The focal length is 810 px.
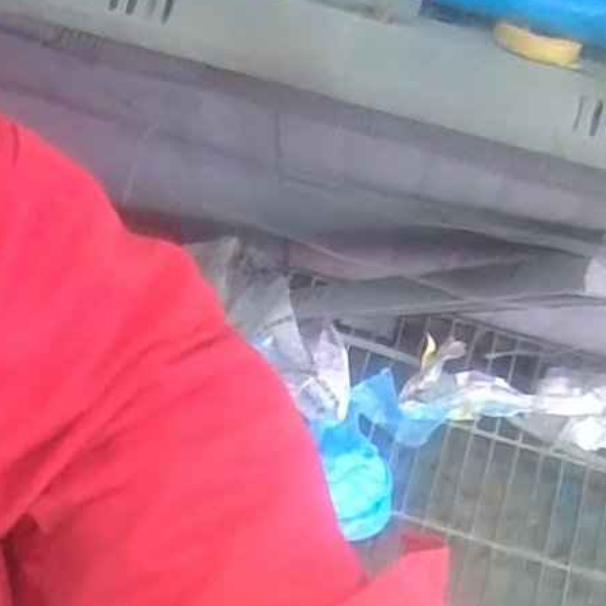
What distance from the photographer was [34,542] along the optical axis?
1.135 ft

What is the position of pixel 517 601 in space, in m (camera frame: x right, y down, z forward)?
(0.404, 0.561, 1.575)

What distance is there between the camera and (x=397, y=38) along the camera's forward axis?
0.640 metres

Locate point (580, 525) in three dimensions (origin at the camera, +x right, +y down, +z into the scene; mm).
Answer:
(529, 420, 1573)

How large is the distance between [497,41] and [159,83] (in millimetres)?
456

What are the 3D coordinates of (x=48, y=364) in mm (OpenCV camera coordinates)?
(-89, 21, 286)

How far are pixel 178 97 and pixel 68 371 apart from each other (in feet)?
2.396

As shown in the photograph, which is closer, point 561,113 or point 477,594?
point 561,113

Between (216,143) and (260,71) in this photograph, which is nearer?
(260,71)

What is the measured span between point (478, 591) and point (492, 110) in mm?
1221

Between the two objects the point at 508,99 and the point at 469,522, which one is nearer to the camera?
the point at 508,99

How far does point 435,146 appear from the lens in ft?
2.854

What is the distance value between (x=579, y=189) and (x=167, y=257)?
1.988 feet

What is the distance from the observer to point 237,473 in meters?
0.314

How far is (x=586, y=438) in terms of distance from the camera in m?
1.399

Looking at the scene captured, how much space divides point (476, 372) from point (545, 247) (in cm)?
42.4

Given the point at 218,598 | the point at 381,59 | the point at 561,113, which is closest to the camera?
the point at 218,598

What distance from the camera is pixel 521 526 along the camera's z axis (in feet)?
5.148

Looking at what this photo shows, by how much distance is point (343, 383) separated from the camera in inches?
53.27

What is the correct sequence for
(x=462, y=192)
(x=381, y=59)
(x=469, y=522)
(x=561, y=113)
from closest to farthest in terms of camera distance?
(x=561, y=113) → (x=381, y=59) → (x=462, y=192) → (x=469, y=522)

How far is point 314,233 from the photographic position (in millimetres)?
1195

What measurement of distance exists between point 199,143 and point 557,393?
0.765 meters

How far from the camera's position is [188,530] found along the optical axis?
0.985 ft
